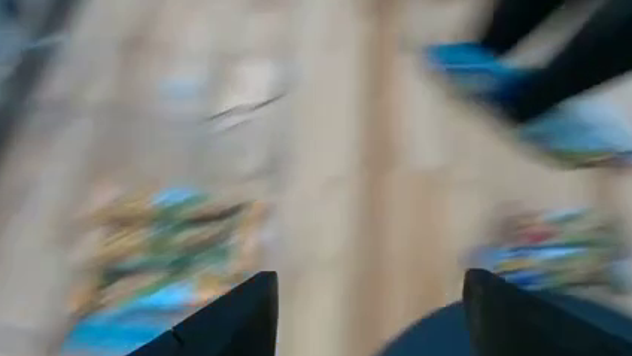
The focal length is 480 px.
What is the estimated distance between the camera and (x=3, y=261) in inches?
15.43

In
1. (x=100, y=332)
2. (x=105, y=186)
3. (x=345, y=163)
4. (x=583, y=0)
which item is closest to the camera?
(x=583, y=0)

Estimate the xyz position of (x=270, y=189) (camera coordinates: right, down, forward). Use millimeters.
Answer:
(-40, 11, 436)

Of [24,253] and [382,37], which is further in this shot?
[382,37]

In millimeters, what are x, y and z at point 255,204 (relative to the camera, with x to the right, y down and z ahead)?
(-50, 23, 408)

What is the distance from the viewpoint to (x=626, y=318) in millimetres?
379

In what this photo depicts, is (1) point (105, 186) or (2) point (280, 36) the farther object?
(2) point (280, 36)

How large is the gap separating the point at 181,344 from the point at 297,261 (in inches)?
13.15

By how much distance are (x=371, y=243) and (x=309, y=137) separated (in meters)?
0.123

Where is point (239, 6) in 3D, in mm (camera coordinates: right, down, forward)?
(-87, -194, 563)

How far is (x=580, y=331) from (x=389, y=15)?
539 millimetres

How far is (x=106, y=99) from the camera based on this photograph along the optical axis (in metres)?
0.484

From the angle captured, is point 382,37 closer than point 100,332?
No

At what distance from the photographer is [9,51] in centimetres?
48.6

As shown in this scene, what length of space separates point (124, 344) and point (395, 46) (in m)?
0.398

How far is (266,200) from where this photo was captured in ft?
1.411

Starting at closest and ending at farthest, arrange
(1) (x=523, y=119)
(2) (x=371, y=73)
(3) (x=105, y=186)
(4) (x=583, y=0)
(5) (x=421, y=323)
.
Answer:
(1) (x=523, y=119), (4) (x=583, y=0), (5) (x=421, y=323), (3) (x=105, y=186), (2) (x=371, y=73)

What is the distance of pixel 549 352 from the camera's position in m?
0.068

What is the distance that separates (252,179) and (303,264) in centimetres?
9.5

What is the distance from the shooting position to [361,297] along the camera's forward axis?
0.385 metres

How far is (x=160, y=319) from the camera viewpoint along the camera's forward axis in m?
0.352

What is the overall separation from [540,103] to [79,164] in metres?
0.399

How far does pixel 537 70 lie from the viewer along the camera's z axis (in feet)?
0.570
